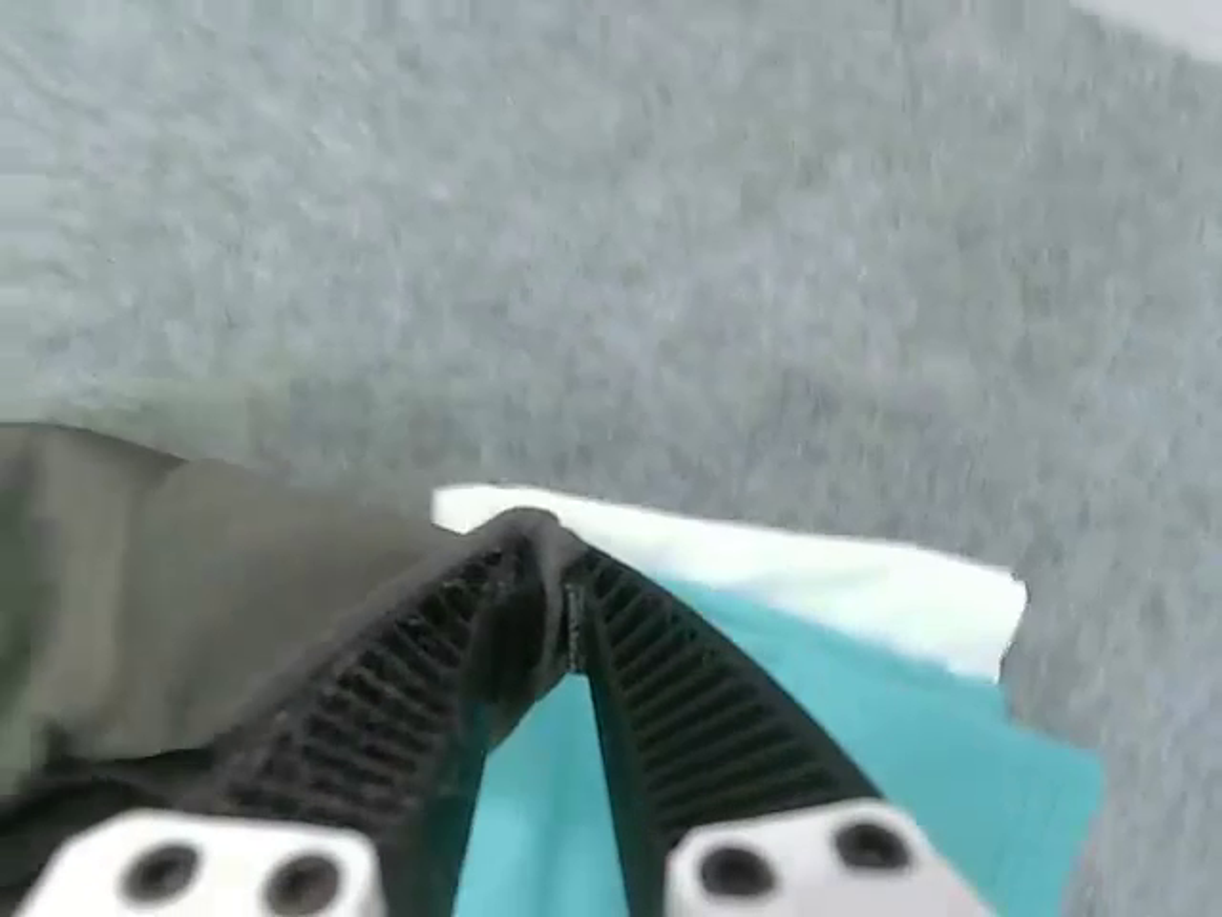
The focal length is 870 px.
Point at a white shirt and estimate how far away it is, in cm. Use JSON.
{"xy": [804, 562], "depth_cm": 25.6}
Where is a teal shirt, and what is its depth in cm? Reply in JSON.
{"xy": [860, 725], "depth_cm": 23.0}
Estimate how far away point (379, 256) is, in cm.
26.0
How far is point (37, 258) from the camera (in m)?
0.240
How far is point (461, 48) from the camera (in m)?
0.272
